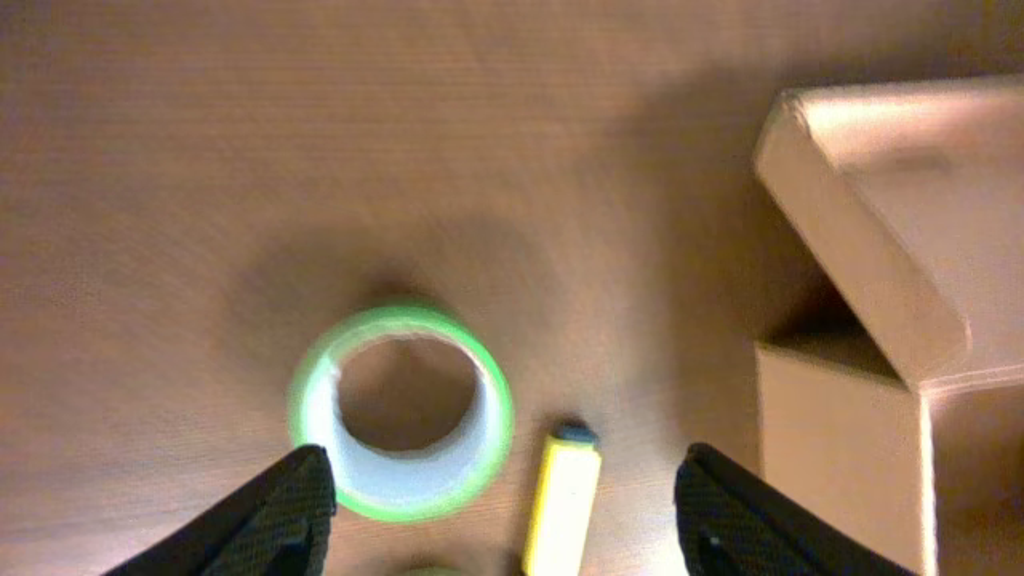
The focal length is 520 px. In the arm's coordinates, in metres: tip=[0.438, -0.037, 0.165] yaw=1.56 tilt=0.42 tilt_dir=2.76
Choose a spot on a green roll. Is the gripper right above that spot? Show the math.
Green roll: at (396, 487)
Where the gripper would land: (462, 346)
Gap right in the picture ≈ -0.029 m
Gap up in the picture ≈ -0.066 m
Picture right, in the arm's axes = (cos(yaw), sin(yaw)) = (cos(1.56), sin(1.56)) = (0.011, 1.000)
Picture up, in the arm's axes = (-sin(yaw), cos(yaw)) = (-1.000, 0.011)
Move = gap right * picture right + gap up * picture up = -0.029 * (0.011, 1.000) + (-0.066) * (-1.000, 0.011) = (0.066, -0.030) m
Goal = tip + move = (0.438, -0.037) + (0.066, -0.030) = (0.504, -0.067) m
Length of the move = sqrt(0.066^2 + (-0.030)^2) = 0.072 m
Lined up (within 0.02 m)? 0.072 >= 0.02, so no
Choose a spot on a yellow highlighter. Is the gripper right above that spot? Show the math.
Yellow highlighter: at (570, 469)
Where the gripper would land: (462, 346)
Gap right in the picture ≈ 0.059 m
Gap up in the picture ≈ -0.072 m
Picture right, in the arm's axes = (cos(yaw), sin(yaw)) = (cos(1.56), sin(1.56)) = (0.011, 1.000)
Picture up, in the arm's axes = (-sin(yaw), cos(yaw)) = (-1.000, 0.011)
Move = gap right * picture right + gap up * picture up = 0.059 * (0.011, 1.000) + (-0.072) * (-1.000, 0.011) = (0.073, 0.058) m
Goal = tip + move = (0.438, -0.037) + (0.073, 0.058) = (0.511, 0.021) m
Length of the move = sqrt(0.073^2 + 0.058^2) = 0.093 m
Lined up (within 0.02 m)? 0.093 >= 0.02, so no
